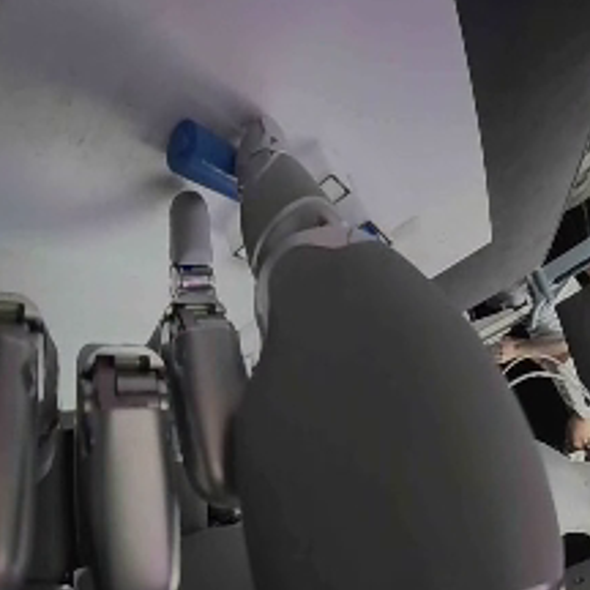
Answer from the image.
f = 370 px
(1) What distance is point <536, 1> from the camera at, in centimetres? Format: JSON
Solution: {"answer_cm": 12.1}
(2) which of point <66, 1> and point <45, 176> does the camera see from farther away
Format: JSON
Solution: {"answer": "point <45, 176>"}
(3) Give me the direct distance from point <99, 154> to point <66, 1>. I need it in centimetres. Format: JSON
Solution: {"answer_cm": 4.5}
